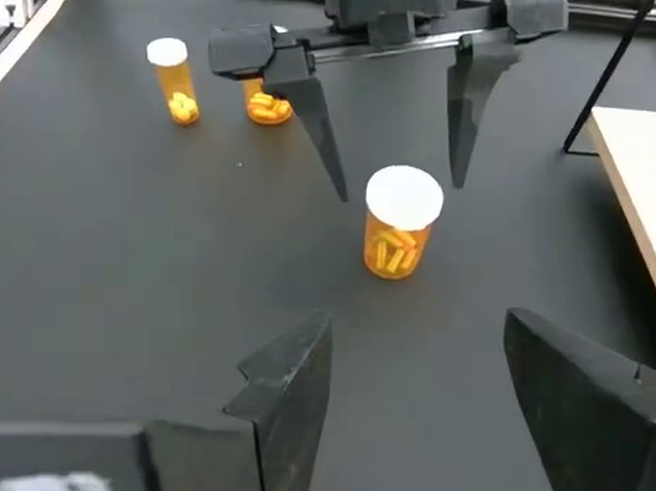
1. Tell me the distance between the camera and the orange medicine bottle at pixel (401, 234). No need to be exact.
Looks like 0.26 metres.
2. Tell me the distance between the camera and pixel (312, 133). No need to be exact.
Looks like 0.25 metres.
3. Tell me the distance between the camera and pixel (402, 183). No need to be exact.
Looks like 0.27 metres.
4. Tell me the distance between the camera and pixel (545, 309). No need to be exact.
Looks like 0.30 metres.
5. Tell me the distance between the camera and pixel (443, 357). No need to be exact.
Looks like 0.27 metres.
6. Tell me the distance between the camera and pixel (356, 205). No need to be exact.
Looks like 0.34 metres.
